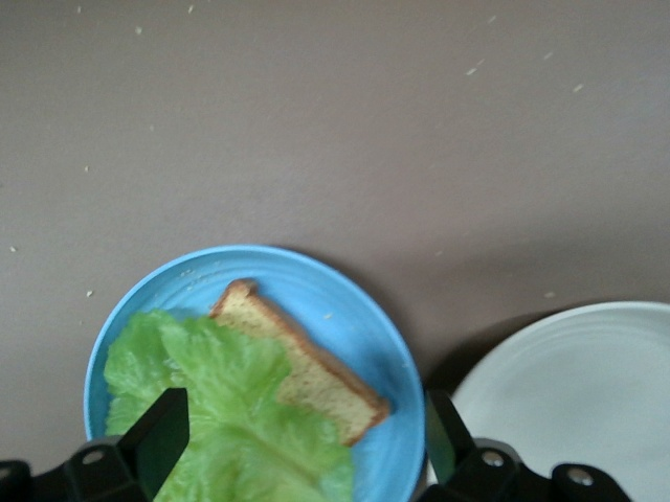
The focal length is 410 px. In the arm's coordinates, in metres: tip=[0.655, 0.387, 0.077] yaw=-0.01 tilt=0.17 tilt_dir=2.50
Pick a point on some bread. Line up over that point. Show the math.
Bread: pixel (319, 384)
Where the gripper would land: (333, 356)
Error right in the picture ≈ -0.007 m
Error up in the picture ≈ -0.014 m
Picture right, in the arm's axes = (cos(yaw), sin(yaw)) = (cos(-0.01), sin(-0.01)) = (1.000, -0.010)
Picture up, in the arm's axes = (-sin(yaw), cos(yaw)) = (0.010, 1.000)
Move = error right · picture right + error up · picture up = -0.007 · (1.000, -0.010) + (-0.014) · (0.010, 1.000) = (-0.007, -0.014) m
New position = tip + move = (0.655, 0.387) + (-0.007, -0.014) = (0.648, 0.373) m
Distance to move = √((-0.007)² + (-0.014)²) = 0.016 m
Lined up before moving (within 0.02 m)? 0.016 < 0.02, so yes
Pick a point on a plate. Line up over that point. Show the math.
Plate: pixel (342, 319)
Where the gripper would land: (333, 356)
Error right in the picture ≈ 0.005 m
Error up in the picture ≈ 0.021 m
Picture right, in the arm's axes = (cos(yaw), sin(yaw)) = (cos(-0.01), sin(-0.01)) = (1.000, -0.010)
Picture up, in the arm's axes = (-sin(yaw), cos(yaw)) = (0.010, 1.000)
Move = error right · picture right + error up · picture up = 0.005 · (1.000, -0.010) + 0.021 · (0.010, 1.000) = (0.005, 0.021) m
New position = tip + move = (0.655, 0.387) + (0.005, 0.021) = (0.660, 0.408) m
Distance to move = √(0.005² + 0.021²) = 0.022 m
Lined up before moving (within 0.02 m)? 0.022 ≥ 0.02, so no
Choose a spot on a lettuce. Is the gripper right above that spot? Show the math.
Lettuce: pixel (257, 449)
Where the gripper would land: (333, 356)
Error right in the picture ≈ -0.039 m
Error up in the picture ≈ -0.044 m
Picture right, in the arm's axes = (cos(yaw), sin(yaw)) = (cos(-0.01), sin(-0.01)) = (1.000, -0.010)
Picture up, in the arm's axes = (-sin(yaw), cos(yaw)) = (0.010, 1.000)
Move = error right · picture right + error up · picture up = -0.039 · (1.000, -0.010) + (-0.044) · (0.010, 1.000) = (-0.039, -0.044) m
New position = tip + move = (0.655, 0.387) + (-0.039, -0.044) = (0.616, 0.343) m
Distance to move = √((-0.039)² + (-0.044)²) = 0.059 m
Lined up (within 0.02 m)? 0.059 ≥ 0.02, so no
